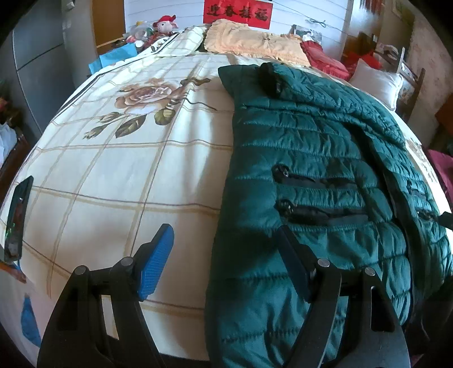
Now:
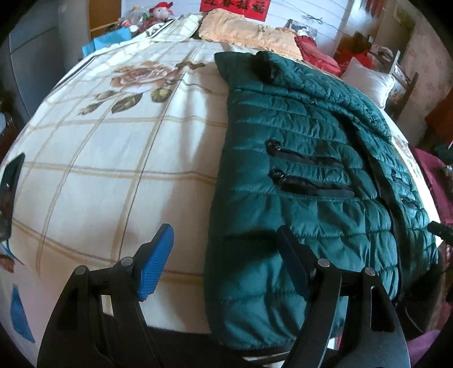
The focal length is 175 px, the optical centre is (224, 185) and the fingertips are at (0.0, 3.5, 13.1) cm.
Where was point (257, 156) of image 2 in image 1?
[263, 185]
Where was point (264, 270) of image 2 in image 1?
[264, 310]
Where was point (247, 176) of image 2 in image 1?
[251, 208]
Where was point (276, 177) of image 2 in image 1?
[283, 209]
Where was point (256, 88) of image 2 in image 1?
[262, 104]
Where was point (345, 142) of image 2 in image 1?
[358, 157]
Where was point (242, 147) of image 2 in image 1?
[247, 176]
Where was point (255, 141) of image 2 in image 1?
[261, 168]
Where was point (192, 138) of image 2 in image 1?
[195, 165]
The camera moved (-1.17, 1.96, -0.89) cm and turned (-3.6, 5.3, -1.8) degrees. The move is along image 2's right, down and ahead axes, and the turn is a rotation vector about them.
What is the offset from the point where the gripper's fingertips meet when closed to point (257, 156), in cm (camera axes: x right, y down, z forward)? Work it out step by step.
Same point in image 1: (263, 185)
Lens distortion: small
With the camera's turn undone = (263, 185) rotated by (3.6, -5.3, 1.8) degrees = (247, 175)
Disparity in y = 175 - 156 = 19 px
Pixels from centre = 175 - 185 = -10 px
Depth = (focal length * move down - pixels from centre * move ahead) / disparity = (175 * 1.96 - (-10) * (-0.89)) / 19 = (343 - 8.9) / 19 = 334.1 / 19 = 17.6 cm
Right of the camera: about 3.5 cm
Down from the camera: about -2.9 cm
Offset = (right, down, depth) - fingertips = (3.5, -2.9, 17.6) - (0.0, 3.5, 13.1) = (3.5, -6.4, 4.5) cm
Is that point where the fingertips would close? no
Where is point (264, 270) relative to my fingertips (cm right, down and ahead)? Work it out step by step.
Same point in image 1: (264, 310)
Lens distortion: too large to triangulate
Depth by eye: about 10.6 cm
Right of the camera: about 2.7 cm
Down from the camera: about 5.8 cm
Offset = (right, down, depth) - fingertips = (2.7, 5.8, 10.6) - (0.0, 3.5, 13.1) = (2.7, 2.3, -2.5) cm
Is that point where the fingertips would close? maybe
